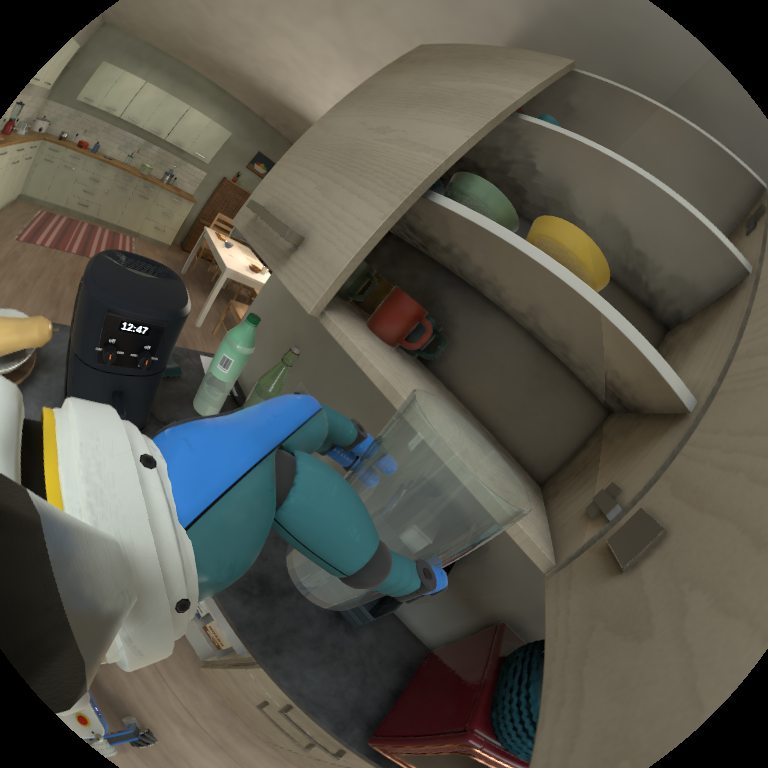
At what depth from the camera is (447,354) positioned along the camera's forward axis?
59.5 cm

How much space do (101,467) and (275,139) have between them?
5.77 m

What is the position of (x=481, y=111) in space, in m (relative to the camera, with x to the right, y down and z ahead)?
(0.141, -0.394, 0.251)

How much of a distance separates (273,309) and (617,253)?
0.98 m

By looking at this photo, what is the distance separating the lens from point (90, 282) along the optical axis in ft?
0.83

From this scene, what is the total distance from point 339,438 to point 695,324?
54.7 cm

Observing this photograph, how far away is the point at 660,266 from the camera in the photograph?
274 mm

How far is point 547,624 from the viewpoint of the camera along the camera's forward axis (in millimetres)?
126

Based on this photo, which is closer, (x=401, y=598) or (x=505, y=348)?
(x=401, y=598)

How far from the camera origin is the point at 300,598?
480 mm

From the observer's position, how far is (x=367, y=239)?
1.024 ft

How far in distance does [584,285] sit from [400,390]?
0.23m

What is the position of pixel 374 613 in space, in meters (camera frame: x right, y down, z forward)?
(-0.022, 0.536, 0.504)

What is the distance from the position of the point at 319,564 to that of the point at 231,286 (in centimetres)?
459.7

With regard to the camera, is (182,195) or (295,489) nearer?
(295,489)

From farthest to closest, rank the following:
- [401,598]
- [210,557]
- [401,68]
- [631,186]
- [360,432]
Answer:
[401,68], [631,186], [360,432], [401,598], [210,557]

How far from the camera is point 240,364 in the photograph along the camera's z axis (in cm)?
66.9

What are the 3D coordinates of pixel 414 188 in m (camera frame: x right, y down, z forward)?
(0.038, -0.242, 0.289)

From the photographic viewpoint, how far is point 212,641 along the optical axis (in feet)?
1.76

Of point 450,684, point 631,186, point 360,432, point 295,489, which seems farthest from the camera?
point 450,684

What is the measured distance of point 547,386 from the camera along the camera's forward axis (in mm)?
491

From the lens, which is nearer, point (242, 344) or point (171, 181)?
point (242, 344)

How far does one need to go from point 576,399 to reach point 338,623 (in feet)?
2.33
